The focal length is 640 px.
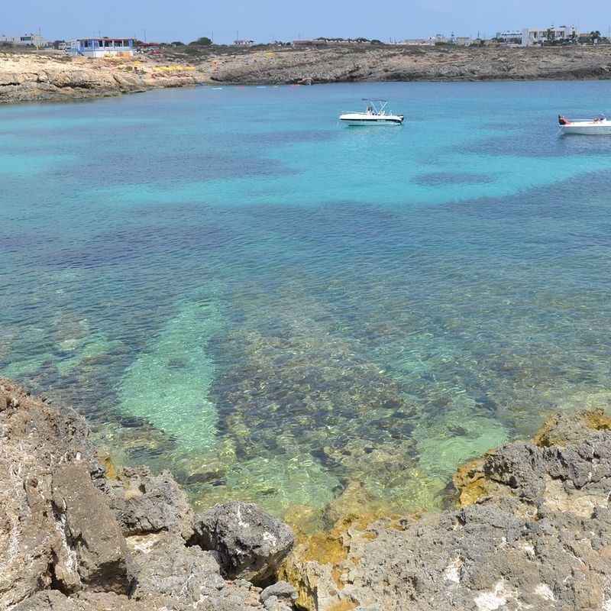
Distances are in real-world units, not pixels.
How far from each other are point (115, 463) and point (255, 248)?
13.2 metres

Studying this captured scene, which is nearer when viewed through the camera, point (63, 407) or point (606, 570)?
point (606, 570)

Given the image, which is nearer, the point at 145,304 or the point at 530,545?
the point at 530,545

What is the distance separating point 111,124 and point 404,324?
2084 inches

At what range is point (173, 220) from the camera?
1115 inches

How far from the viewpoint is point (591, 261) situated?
21234 mm

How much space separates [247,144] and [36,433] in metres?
43.4

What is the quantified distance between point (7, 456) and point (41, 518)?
855 millimetres

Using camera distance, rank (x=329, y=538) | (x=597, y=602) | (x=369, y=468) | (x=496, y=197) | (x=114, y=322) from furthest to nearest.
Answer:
1. (x=496, y=197)
2. (x=114, y=322)
3. (x=369, y=468)
4. (x=329, y=538)
5. (x=597, y=602)

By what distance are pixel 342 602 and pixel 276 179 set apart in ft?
101

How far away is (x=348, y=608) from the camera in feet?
24.9

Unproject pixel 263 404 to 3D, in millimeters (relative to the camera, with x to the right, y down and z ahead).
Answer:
(-923, 2153, 13883)

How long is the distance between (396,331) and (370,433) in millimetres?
4630

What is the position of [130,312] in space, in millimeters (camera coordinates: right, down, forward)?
(-5095, 212, 18625)

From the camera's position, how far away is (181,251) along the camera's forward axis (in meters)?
24.0

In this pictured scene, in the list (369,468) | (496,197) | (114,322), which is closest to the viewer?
(369,468)

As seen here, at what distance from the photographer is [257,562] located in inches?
324

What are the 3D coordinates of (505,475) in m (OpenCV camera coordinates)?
(3.16, 2.68, 10.05)

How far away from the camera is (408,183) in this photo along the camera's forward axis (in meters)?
34.6

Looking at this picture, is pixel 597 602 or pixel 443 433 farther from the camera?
pixel 443 433

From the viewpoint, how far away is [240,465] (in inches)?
472

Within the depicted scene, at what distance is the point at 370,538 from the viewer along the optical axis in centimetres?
905

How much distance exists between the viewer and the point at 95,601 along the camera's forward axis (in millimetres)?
6324
